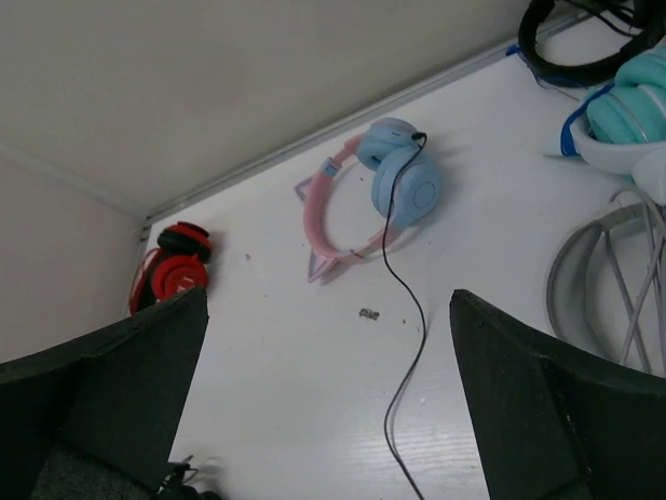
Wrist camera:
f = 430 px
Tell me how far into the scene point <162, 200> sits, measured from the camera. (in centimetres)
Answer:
97.5
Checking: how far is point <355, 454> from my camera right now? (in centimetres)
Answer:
45.3
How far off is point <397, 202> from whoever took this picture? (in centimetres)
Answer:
47.9
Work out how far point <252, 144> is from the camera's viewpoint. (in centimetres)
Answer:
78.8
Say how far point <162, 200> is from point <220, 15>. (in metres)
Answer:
0.520
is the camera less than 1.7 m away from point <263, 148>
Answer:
Yes
